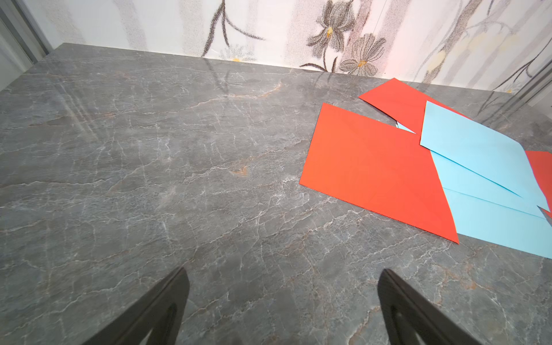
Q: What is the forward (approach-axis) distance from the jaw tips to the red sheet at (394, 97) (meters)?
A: Approx. 0.374 m
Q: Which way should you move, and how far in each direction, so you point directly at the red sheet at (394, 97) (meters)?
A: Right 0.244 m / up 0.032 m
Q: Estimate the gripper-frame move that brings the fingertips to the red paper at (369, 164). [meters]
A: Right 0.123 m / down 0.026 m / forward 0.181 m
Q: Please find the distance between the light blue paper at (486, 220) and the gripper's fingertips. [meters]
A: Approx. 0.295 m
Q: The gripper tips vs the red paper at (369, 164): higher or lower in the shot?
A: Lower
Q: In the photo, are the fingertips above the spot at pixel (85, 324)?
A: Yes
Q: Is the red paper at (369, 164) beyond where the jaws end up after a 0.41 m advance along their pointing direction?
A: No
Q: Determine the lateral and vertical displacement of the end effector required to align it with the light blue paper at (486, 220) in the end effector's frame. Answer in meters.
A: Right 0.257 m / down 0.073 m
